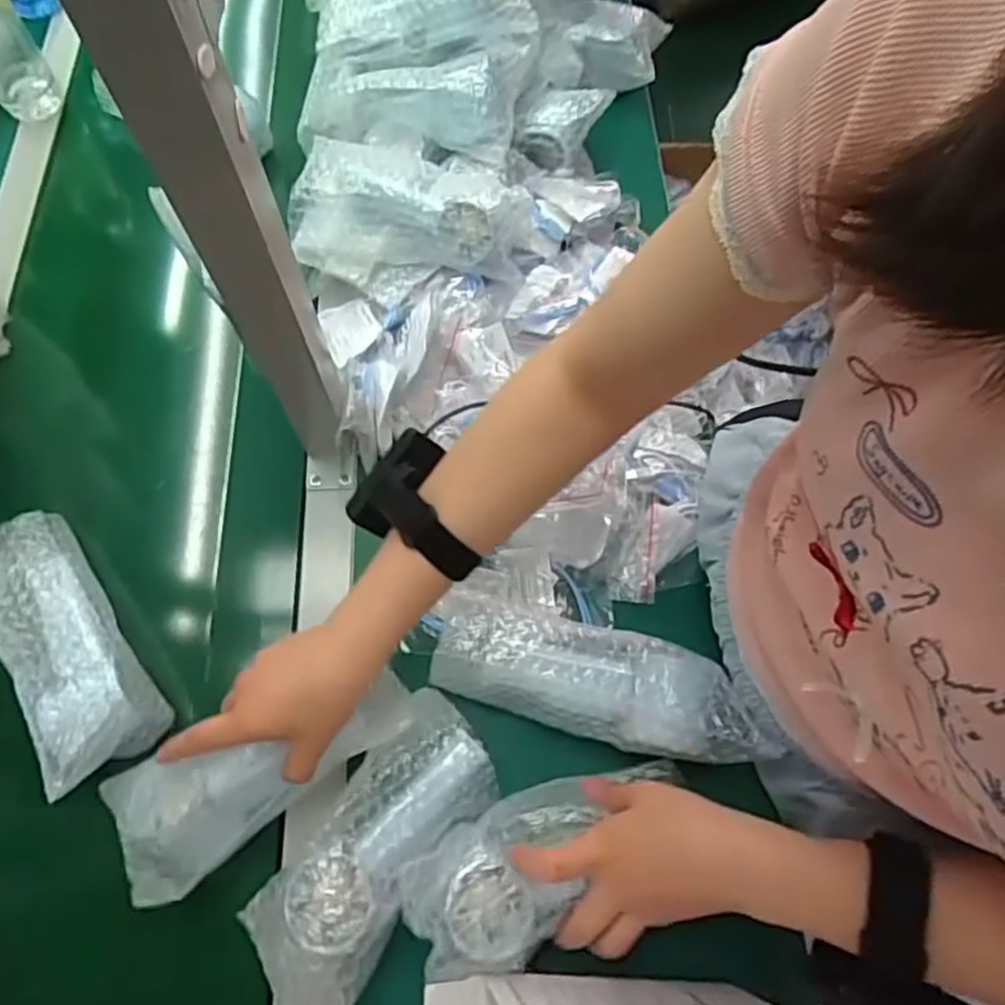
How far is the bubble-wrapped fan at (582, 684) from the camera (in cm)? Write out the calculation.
Edges: (435, 646), (780, 751)
Actual size ≈ 23.7 cm
Size in the image = √((780 − 435)² + (751 − 646)²) = 361 px
Focal length ≈ 710 px
Depth = focal length × actual size / size in the image = 710 × 23.7 / 361 = 46.6 cm
